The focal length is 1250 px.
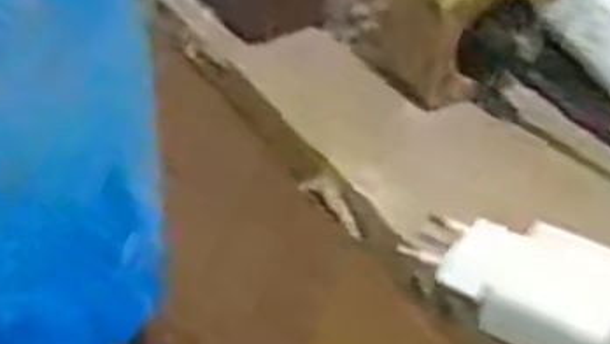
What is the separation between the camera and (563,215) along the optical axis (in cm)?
53.0

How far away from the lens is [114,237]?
23.2 cm

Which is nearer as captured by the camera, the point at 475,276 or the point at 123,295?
the point at 123,295

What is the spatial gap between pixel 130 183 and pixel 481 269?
0.634ft

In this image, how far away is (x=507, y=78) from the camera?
501 mm

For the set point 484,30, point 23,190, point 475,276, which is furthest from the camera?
point 484,30

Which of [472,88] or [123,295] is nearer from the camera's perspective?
[123,295]

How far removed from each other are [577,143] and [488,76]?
4.4 centimetres

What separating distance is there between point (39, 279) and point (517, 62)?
309 mm

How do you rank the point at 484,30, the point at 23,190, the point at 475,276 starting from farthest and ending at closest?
the point at 484,30 → the point at 475,276 → the point at 23,190

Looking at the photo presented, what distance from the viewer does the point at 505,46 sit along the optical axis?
1.638 ft

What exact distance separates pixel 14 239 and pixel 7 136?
0.79 inches

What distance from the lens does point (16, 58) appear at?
208mm

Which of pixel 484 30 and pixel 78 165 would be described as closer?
pixel 78 165

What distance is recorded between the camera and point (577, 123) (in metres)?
0.494

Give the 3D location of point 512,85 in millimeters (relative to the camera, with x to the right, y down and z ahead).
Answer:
(83, -35, 501)

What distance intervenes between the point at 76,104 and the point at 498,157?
0.349 metres

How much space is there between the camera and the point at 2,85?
20.9cm

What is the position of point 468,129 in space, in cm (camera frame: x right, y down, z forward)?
(7.2, -1.9, 54.8)

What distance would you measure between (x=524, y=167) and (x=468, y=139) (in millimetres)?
27

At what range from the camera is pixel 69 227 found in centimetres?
22.6

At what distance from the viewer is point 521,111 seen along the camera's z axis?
50.0 cm

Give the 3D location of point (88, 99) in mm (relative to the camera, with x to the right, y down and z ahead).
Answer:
(-38, -13, 219)
